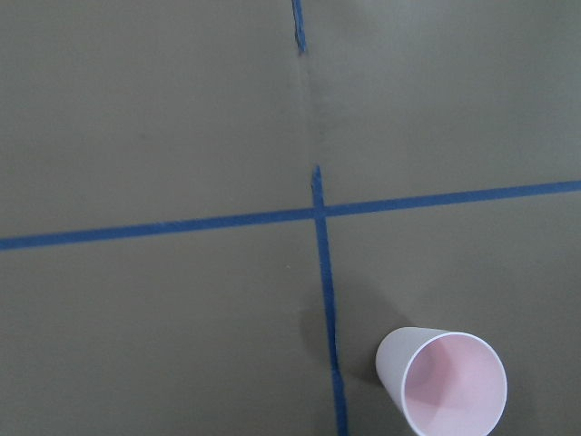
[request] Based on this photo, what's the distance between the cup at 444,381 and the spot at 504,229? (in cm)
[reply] approximately 15.0 centimetres
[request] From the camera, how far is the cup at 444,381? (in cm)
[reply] approximately 36.3 centimetres
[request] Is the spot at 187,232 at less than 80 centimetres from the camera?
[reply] yes
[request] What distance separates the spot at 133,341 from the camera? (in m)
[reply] approximately 0.341 metres
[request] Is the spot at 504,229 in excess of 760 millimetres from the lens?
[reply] no
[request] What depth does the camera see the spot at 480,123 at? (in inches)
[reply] approximately 15.7 inches
